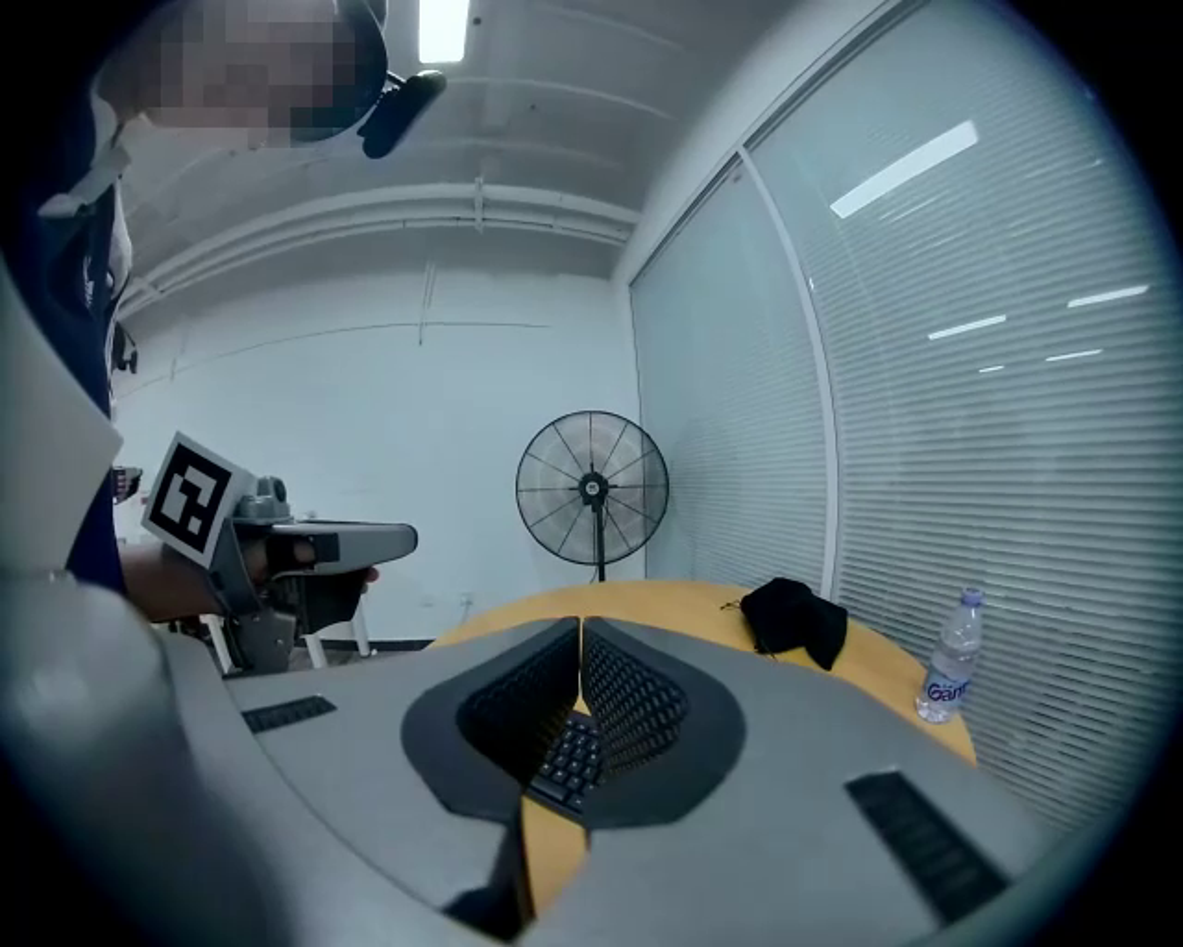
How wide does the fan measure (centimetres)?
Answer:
73
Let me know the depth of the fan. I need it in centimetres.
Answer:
135
